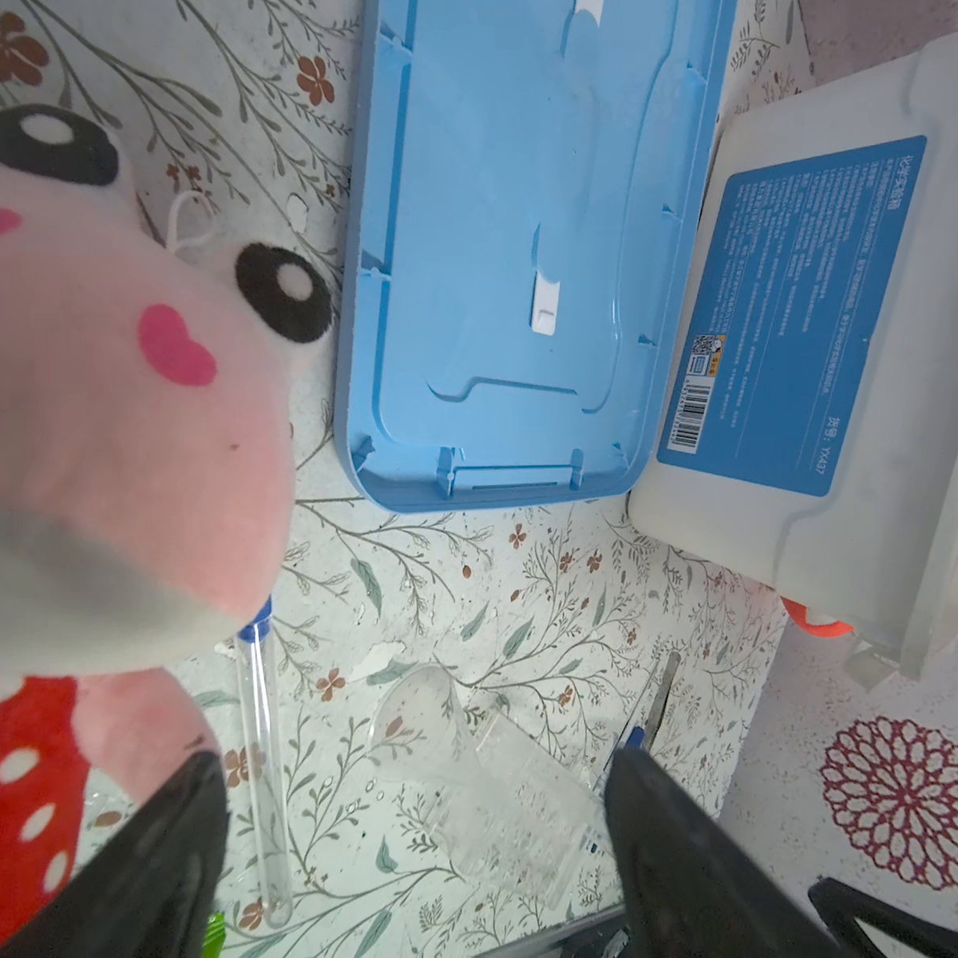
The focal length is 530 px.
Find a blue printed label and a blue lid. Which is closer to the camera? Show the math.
Blue printed label: pixel (813, 217), depth ≈ 31.0 cm
Blue lid: pixel (536, 111), depth ≈ 25.0 cm
Comparison: 25.0 < 31.0
Closer to the camera: blue lid
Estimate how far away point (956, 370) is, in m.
0.251
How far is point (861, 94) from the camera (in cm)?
29.9
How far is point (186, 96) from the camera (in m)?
0.166
